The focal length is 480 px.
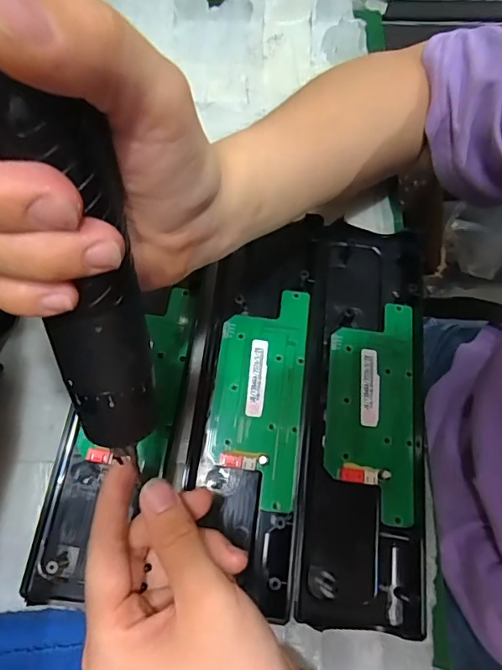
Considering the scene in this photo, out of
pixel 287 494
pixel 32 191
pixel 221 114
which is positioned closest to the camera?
pixel 32 191

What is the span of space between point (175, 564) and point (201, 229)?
136 mm

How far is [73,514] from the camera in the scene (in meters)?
0.281

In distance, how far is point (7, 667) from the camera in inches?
9.88

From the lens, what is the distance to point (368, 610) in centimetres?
26.7

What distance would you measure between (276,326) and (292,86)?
21.3 cm

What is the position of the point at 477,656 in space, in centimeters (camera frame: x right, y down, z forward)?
(20.3, 28.9, 43.1)

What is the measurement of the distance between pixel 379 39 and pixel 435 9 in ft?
0.174

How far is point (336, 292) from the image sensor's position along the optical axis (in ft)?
1.124

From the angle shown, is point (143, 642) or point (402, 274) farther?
point (402, 274)

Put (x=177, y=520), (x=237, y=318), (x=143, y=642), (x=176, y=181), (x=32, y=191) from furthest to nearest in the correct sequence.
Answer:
(x=237, y=318)
(x=177, y=520)
(x=143, y=642)
(x=176, y=181)
(x=32, y=191)

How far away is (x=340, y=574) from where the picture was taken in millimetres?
278

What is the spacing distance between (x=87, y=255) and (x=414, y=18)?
464 millimetres

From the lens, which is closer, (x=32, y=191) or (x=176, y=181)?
(x=32, y=191)

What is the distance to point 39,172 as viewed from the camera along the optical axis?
12.5cm

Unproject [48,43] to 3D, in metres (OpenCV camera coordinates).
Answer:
(-0.042, -0.060, 0.099)

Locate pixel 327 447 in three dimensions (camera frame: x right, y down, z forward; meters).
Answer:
(0.046, 0.068, 0.290)

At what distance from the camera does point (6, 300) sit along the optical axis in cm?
14.4

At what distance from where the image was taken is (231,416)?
0.295 m

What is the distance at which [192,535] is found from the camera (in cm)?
20.9

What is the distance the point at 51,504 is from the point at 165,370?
10.3 centimetres

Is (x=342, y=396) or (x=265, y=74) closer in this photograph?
(x=342, y=396)

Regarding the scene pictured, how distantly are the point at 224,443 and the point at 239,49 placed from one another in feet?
1.063
